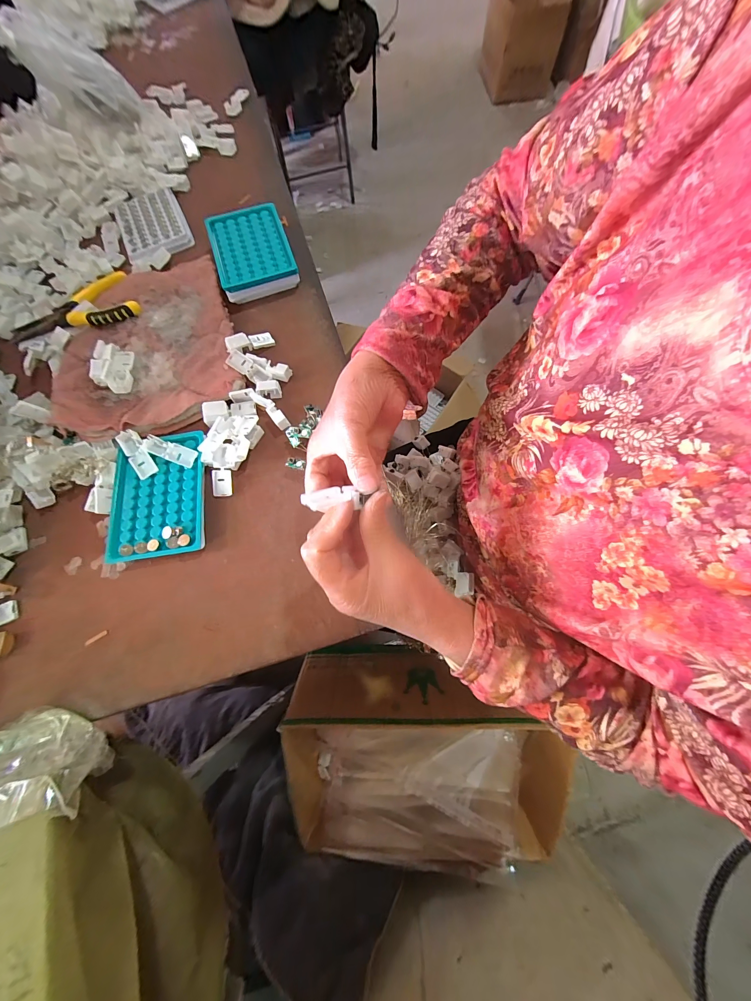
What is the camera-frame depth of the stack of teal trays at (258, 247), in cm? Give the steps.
Opposite edges: (240, 209), (263, 298)
True size parallel to the image plane ≈ 12.1 cm
Size in pixels = √((263 - 240)² + (298 - 209)²) = 92 px
Focal length ≈ 320 px
Depth = focal length · true size / size in pixels = 320 · 12.1 / 92 = 42.1 cm
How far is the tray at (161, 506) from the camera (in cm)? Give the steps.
Opposite edges: (168, 436), (168, 556)
True size parallel to the image plane ≈ 12.5 cm
Size in pixels = 556 - 436 = 120 px
Depth = focal length · true size / size in pixels = 320 · 12.5 / 120 = 33.3 cm
